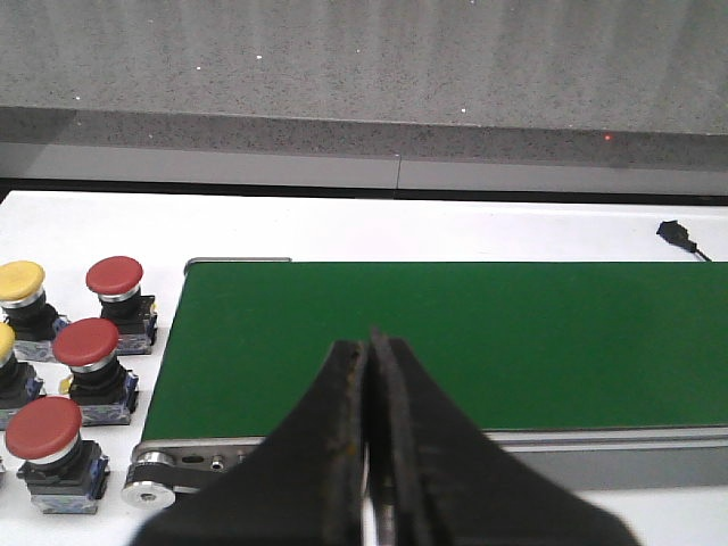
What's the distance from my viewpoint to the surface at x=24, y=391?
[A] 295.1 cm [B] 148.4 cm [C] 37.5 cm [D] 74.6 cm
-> [C]
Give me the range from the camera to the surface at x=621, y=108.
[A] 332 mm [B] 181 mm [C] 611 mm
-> [C]
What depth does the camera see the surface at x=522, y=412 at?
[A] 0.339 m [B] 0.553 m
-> [A]
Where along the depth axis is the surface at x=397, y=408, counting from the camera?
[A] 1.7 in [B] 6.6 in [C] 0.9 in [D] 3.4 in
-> [D]
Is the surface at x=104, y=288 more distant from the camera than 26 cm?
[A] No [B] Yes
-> [B]
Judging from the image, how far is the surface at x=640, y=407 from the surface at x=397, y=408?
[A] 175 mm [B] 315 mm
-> [B]
